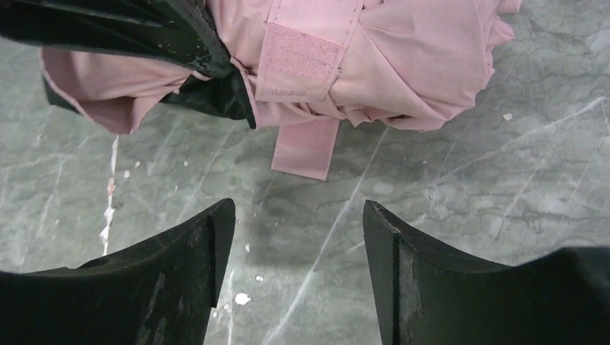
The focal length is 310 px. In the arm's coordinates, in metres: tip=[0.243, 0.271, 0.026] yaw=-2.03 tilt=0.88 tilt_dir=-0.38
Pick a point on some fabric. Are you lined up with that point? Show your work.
Fabric: pixel (407, 73)
Going straight down, the gripper lands at: (303, 205)
Gap right in the picture ≈ 0.045 m
Gap up in the picture ≈ 0.055 m
Picture right, in the arm's axes = (cos(yaw), sin(yaw)) = (cos(-2.03), sin(-2.03)) = (-0.443, -0.896)
Picture up, in the arm's axes = (-sin(yaw), cos(yaw)) = (0.896, -0.443)
Move = gap right · picture right + gap up · picture up = 0.045 · (-0.443, -0.896) + 0.055 · (0.896, -0.443) = (0.029, -0.065) m
Target = tip + move = (0.243, 0.271) + (0.029, -0.065) = (0.272, 0.206) m
Length of the move = √(0.029² + (-0.065)²) = 0.071 m
Lined up (within 0.02 m)? 0.071 ≥ 0.02, so no
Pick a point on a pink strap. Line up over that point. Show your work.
Pink strap: pixel (312, 24)
Going straight down, the gripper lands at: (303, 205)
Gap right in the picture ≈ 0.010 m
Gap up in the picture ≈ 0.071 m
Picture right, in the arm's axes = (cos(yaw), sin(yaw)) = (cos(-2.03), sin(-2.03)) = (-0.443, -0.896)
Picture up, in the arm's axes = (-sin(yaw), cos(yaw)) = (0.896, -0.443)
Move = gap right · picture right + gap up · picture up = 0.010 · (-0.443, -0.896) + 0.071 · (0.896, -0.443) = (0.059, -0.040) m
Target = tip + move = (0.243, 0.271) + (0.059, -0.040) = (0.302, 0.231) m
Length of the move = √(0.059² + (-0.040)²) = 0.071 m
Lined up to begin with (within 0.02 m)? 0.071 ≥ 0.02, so no
